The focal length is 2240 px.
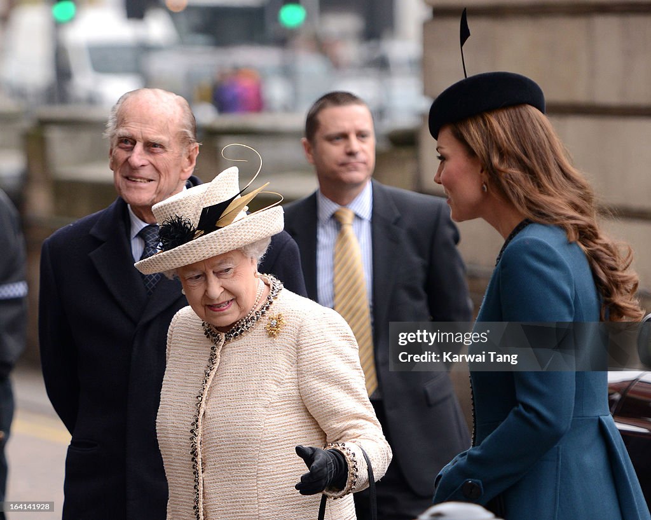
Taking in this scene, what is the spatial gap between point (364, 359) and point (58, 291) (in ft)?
7.02

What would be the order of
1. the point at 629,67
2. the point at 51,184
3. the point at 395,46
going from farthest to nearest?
the point at 395,46 > the point at 51,184 > the point at 629,67

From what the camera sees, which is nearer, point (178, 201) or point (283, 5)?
point (178, 201)

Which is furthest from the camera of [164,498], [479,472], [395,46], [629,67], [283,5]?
[395,46]

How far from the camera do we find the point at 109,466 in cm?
752

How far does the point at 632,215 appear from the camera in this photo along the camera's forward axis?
47.3 ft

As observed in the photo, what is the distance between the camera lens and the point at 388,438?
962cm

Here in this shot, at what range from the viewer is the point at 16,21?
221 ft

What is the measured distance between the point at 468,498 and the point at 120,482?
207 cm

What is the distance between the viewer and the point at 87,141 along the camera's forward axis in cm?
2348

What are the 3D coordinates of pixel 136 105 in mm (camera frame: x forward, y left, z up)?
(7953, 673, 548)

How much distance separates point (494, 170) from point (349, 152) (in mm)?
4306

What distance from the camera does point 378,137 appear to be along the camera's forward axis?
30953 millimetres

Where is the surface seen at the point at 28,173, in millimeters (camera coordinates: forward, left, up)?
(23000, 3058, 893)

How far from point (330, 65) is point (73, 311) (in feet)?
183

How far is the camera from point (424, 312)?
400 inches

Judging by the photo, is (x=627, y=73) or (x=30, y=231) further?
(x=30, y=231)

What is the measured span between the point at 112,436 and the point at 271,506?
5.50ft

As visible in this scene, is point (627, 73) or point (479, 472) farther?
point (627, 73)

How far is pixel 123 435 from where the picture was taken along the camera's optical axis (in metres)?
7.49

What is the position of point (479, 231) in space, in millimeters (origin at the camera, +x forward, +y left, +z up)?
(15703, -1078, 203)

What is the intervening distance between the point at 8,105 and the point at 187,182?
23660 mm

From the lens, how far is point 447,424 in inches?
395
